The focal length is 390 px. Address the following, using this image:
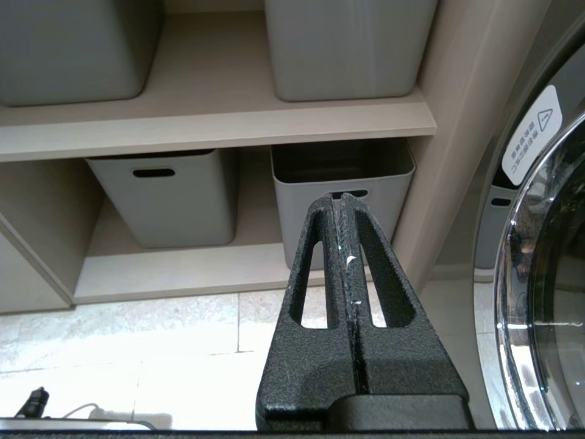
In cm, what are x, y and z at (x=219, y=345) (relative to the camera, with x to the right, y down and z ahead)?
(-15.4, 26.5, 82.7)

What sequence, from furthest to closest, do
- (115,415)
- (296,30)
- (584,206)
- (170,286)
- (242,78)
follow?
(170,286), (115,415), (242,78), (296,30), (584,206)

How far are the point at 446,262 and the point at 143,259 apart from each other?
2.214ft

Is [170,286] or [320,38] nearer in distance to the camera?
[320,38]

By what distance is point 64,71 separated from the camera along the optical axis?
1.941ft

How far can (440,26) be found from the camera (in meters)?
0.524

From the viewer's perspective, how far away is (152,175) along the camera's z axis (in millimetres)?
769

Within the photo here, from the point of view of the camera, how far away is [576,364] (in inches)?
15.10

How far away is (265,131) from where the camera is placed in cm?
58.1

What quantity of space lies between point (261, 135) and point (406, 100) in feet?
0.771

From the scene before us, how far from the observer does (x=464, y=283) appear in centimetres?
50.0

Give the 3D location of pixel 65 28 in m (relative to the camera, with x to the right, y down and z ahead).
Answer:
(-0.310, -0.260, 0.544)

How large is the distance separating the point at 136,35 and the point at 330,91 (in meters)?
0.315

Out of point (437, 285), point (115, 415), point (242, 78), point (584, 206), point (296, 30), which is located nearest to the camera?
point (584, 206)

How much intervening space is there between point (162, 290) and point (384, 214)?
1.674 feet

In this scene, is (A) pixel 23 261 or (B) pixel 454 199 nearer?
(B) pixel 454 199

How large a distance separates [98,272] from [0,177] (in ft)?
1.018

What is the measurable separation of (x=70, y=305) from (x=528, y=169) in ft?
2.962

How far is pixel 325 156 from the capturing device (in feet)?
3.080

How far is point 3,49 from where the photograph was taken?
0.558 m

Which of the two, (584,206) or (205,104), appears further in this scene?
(205,104)

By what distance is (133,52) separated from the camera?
0.608 meters

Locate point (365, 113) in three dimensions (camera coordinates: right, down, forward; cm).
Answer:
(11.2, -16.1, 59.8)
